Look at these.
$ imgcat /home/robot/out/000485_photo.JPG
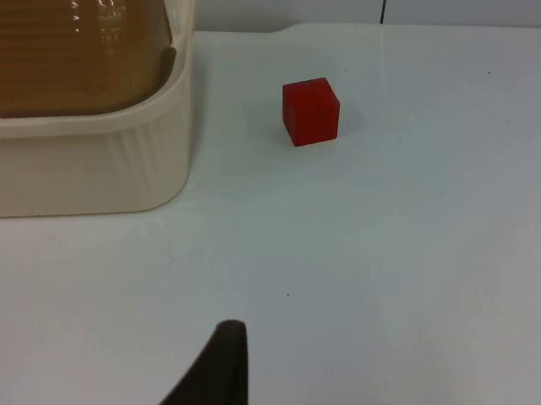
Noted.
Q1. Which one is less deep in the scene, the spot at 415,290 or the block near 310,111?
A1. the spot at 415,290

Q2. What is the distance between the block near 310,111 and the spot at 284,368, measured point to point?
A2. 26.1 cm

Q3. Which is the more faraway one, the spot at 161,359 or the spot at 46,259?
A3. the spot at 46,259

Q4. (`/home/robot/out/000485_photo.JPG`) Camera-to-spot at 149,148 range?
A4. 43.8 cm

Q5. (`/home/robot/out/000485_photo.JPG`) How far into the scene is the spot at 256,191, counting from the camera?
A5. 51.4 cm

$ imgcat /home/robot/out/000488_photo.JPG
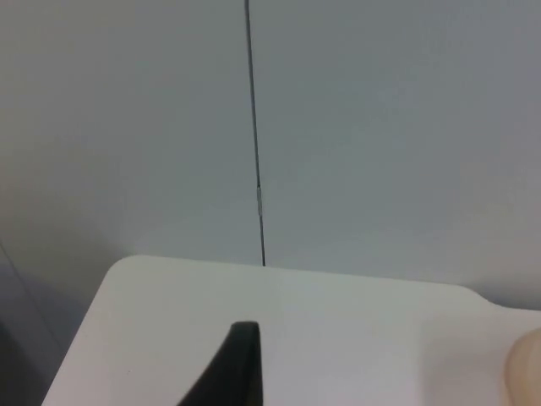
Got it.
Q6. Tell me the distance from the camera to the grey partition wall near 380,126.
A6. 52.9 cm

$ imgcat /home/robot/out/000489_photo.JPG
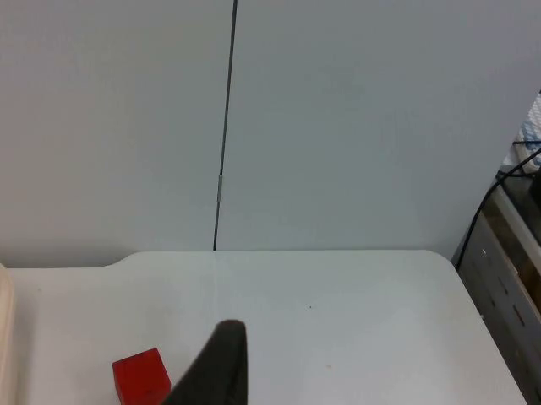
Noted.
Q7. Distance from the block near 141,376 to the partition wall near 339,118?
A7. 37.1 cm

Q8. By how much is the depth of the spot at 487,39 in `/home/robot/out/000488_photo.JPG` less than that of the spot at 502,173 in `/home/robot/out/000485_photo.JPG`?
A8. 7.7 cm

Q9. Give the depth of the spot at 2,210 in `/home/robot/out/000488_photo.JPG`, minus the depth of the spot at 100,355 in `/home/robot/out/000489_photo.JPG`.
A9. 11.4 cm

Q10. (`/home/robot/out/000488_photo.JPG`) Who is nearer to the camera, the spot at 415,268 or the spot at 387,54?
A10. the spot at 387,54

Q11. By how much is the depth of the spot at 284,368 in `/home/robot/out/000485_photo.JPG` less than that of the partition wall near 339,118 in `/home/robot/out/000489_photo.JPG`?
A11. 23.5 cm

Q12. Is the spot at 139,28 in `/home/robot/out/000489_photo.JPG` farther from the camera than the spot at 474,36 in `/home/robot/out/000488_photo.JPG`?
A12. yes

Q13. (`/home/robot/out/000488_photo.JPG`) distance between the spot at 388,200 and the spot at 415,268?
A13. 12.5 cm

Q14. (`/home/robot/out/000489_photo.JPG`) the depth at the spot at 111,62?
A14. 54.1 cm

